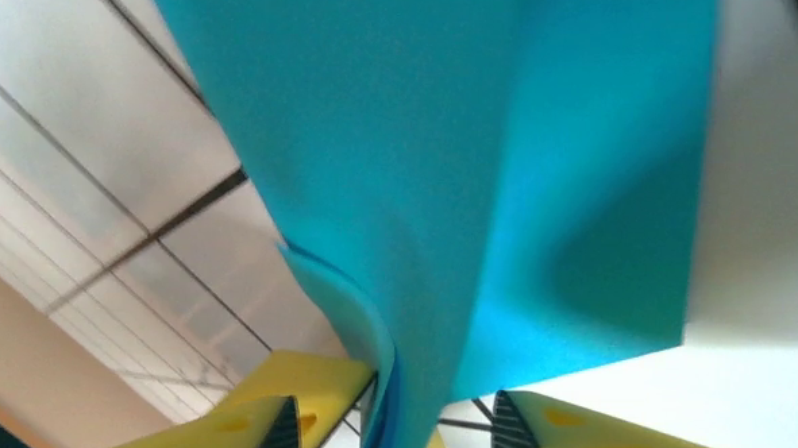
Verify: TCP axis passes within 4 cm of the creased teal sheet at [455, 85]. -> no
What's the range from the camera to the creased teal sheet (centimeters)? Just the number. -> 7.7
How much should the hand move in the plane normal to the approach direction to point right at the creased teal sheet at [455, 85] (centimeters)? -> right by 0.8, up by 5.6
